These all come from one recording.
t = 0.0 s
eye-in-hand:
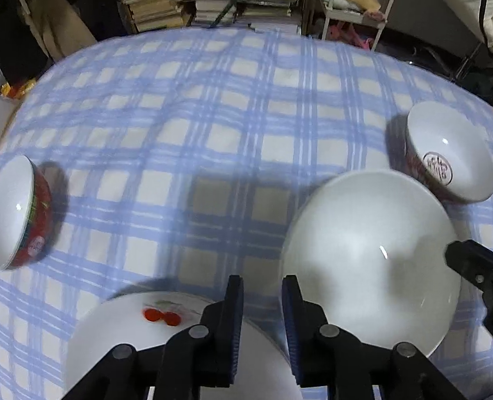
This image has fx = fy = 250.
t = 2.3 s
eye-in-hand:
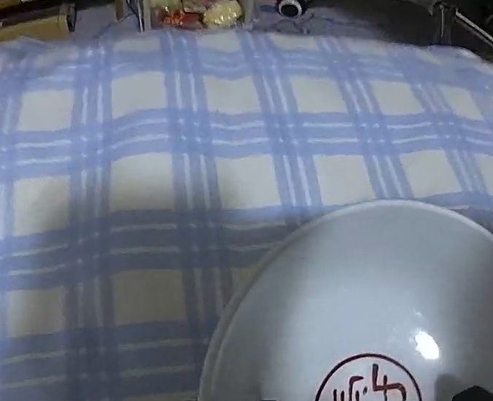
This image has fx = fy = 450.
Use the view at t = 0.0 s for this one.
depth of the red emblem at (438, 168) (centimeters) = 21.0
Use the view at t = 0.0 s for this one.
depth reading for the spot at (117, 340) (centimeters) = 15.6
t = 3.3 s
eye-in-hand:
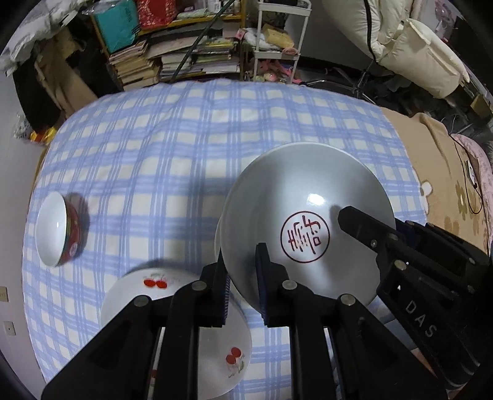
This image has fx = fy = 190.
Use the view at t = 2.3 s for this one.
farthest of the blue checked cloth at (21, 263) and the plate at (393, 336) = blue checked cloth
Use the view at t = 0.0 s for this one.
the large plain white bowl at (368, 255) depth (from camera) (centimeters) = 16.5
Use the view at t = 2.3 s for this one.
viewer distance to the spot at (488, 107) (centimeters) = 27.5
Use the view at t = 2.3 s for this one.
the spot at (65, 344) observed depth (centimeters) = 16.4
